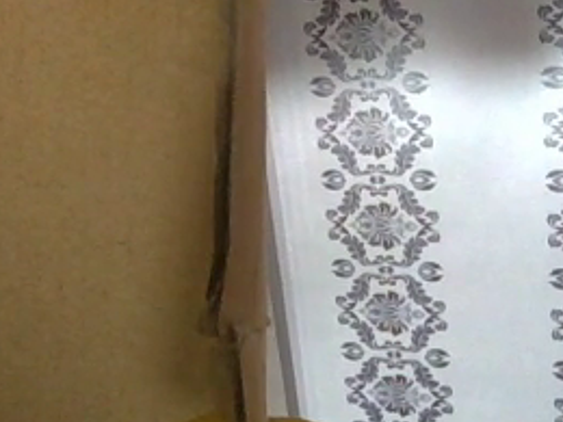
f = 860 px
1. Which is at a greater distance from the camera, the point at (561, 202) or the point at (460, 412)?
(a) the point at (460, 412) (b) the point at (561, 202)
(a)
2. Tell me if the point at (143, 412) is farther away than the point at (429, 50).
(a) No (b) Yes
(a)
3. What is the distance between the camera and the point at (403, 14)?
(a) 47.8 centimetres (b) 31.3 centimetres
(a)
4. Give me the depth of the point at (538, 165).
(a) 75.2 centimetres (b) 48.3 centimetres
(b)
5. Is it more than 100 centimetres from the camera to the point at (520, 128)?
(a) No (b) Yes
(a)
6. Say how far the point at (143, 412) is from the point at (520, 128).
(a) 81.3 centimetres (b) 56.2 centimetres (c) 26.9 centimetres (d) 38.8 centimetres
(d)
